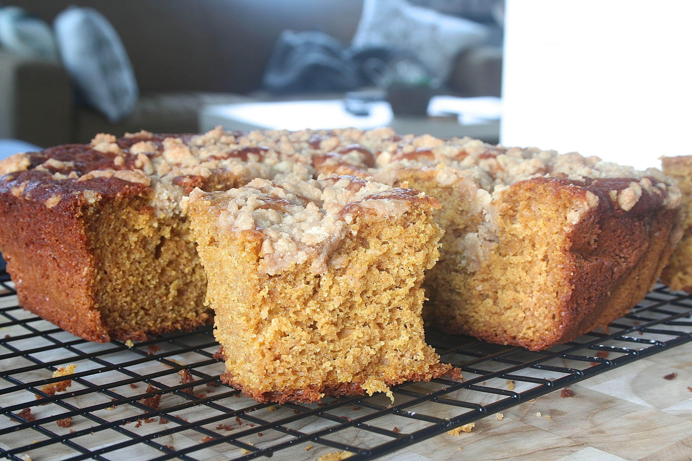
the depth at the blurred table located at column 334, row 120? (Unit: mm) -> 2884 millimetres.
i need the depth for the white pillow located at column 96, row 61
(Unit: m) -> 3.385 metres.
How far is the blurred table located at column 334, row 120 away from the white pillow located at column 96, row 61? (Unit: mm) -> 967 millimetres.
